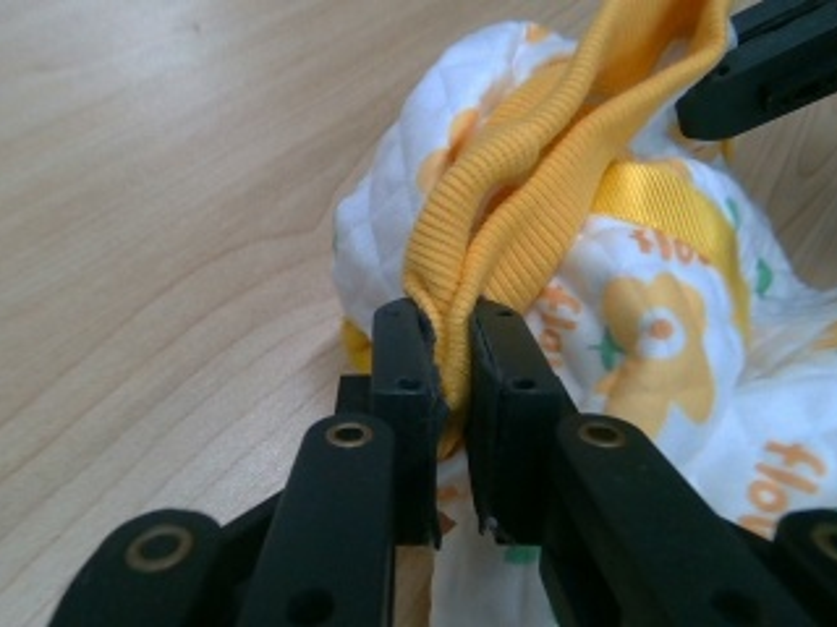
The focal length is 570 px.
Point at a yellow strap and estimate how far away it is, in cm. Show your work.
Location: (555, 137)
Opposite edges: (465, 146), (582, 225)
Apparent span = sqrt((582 - 465)**2 + (225 - 146)**2) = 141 px
True span ~ 2.5 cm
Depth = focal length * true span / apparent span = 570 * 2.5 / 141 = 10.1 cm
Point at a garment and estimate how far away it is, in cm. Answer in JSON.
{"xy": [602, 228], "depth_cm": 9.8}
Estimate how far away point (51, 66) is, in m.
0.193
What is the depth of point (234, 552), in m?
0.062
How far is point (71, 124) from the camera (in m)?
0.182
